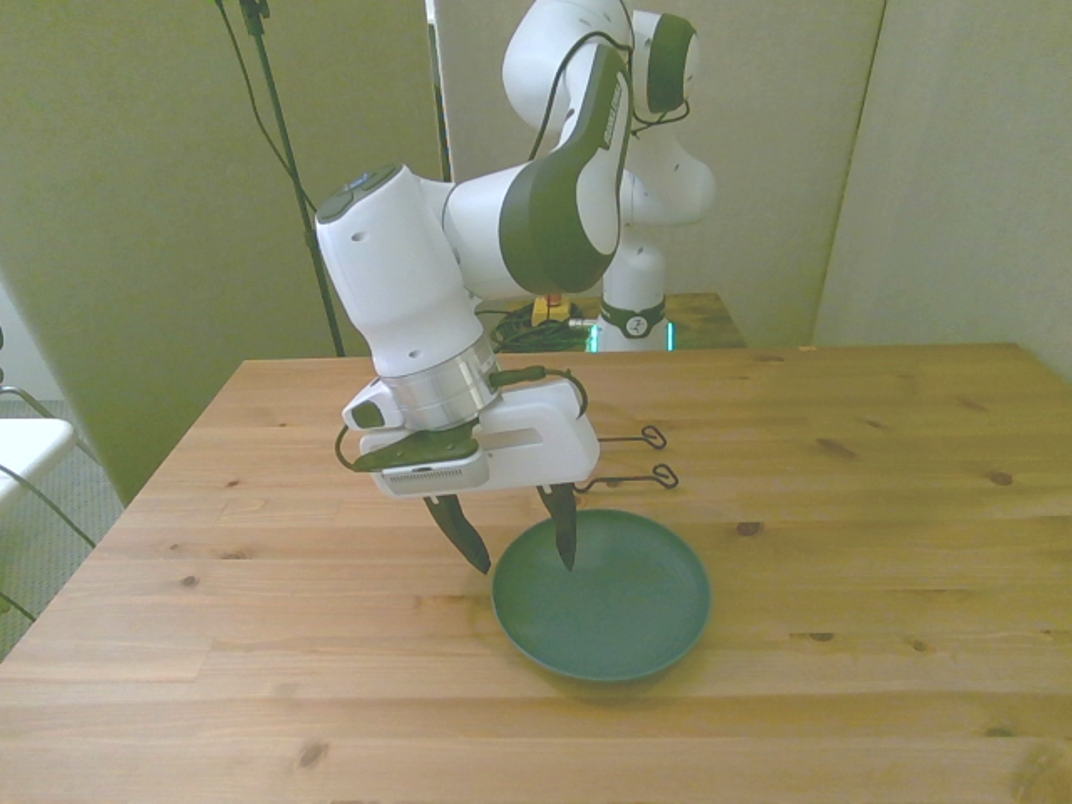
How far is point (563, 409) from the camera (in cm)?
48.1
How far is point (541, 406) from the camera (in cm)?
47.5
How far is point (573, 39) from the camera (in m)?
0.567
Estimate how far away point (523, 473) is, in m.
0.513
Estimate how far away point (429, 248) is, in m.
0.444
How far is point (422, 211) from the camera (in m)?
0.443
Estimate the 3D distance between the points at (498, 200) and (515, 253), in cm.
4.1
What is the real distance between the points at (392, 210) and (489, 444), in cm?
18.9
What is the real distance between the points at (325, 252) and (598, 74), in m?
0.265
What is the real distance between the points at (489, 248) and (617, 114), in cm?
16.8
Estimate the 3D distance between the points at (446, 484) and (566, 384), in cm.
14.6
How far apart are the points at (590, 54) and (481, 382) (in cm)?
29.7
